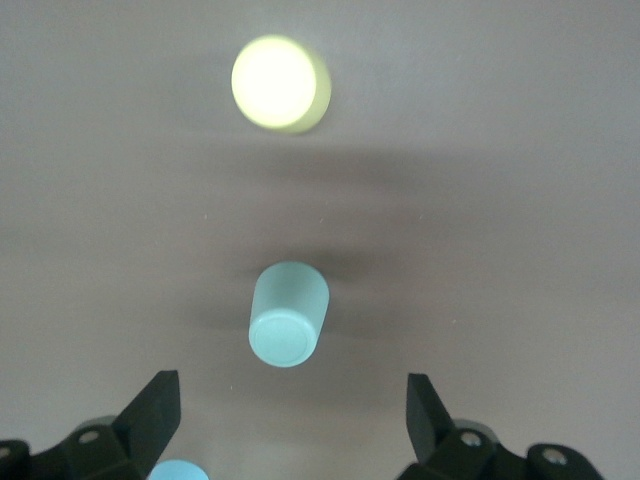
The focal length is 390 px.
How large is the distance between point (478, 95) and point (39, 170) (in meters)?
0.41

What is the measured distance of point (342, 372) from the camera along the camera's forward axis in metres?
0.42

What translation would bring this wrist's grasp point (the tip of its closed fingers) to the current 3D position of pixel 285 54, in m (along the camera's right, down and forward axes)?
(-0.013, -0.180, 0.083)

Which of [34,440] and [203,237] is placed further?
[34,440]

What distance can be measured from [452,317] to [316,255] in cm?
15.4

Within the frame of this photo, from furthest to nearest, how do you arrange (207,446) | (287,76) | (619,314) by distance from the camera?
(207,446) > (619,314) > (287,76)

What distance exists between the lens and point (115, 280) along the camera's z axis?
15.63 inches

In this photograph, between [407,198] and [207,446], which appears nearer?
[407,198]

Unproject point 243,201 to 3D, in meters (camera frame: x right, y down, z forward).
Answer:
(-0.075, -0.038, 0.366)

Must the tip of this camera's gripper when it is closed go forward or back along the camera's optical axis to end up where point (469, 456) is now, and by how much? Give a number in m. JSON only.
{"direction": "back", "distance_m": 0.065}

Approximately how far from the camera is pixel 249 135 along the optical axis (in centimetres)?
34.6

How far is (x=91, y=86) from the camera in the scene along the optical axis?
1.105 ft

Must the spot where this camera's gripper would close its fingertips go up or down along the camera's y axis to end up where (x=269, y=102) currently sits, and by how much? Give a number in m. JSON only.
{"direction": "up", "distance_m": 0.153}

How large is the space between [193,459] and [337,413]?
19.3 centimetres

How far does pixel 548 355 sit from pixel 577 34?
12.05 inches

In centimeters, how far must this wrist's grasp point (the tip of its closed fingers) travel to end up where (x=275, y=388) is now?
29.2

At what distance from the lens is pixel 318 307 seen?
35.0cm

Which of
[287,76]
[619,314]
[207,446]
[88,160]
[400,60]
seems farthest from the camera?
[207,446]

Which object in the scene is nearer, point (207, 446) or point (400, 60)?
point (400, 60)

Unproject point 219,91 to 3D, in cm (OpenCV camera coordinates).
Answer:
(-9.0, -13.0, 33.5)

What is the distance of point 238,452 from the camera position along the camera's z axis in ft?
1.53

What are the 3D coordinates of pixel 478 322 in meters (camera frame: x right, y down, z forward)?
(0.161, 0.083, 0.397)

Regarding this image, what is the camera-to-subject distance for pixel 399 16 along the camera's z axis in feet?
1.02

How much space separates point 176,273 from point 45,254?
135 mm

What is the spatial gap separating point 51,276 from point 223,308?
18.2 cm

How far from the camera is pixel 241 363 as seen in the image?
42.4 centimetres

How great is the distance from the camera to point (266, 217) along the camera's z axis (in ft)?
1.21
